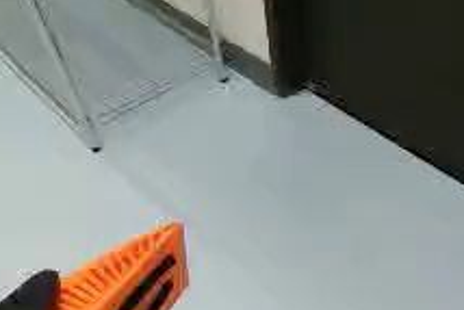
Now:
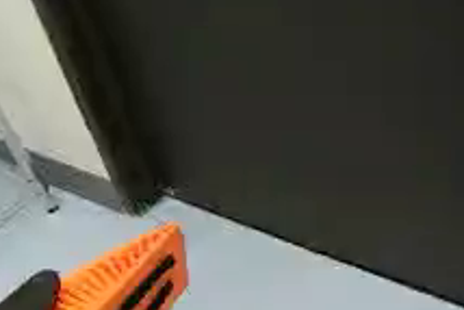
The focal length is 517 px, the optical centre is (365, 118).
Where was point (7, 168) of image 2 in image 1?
[202, 44]
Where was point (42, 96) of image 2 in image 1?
out of view
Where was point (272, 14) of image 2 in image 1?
out of view
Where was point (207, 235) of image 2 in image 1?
[332, 124]
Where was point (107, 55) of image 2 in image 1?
out of view
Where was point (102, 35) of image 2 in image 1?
out of view
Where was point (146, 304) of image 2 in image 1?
on the gripper
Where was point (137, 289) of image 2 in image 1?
on the gripper
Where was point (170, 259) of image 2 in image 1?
on the gripper
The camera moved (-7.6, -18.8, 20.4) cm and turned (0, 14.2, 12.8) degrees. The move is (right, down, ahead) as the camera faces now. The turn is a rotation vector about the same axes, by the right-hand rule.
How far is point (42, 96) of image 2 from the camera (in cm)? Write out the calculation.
Same point in image 1: out of view, so can't triangulate
Estimated depth ≈ 108.2 cm
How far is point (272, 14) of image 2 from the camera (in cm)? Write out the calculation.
Same point in image 1: out of view, so can't triangulate
Estimated depth ≈ 77.8 cm
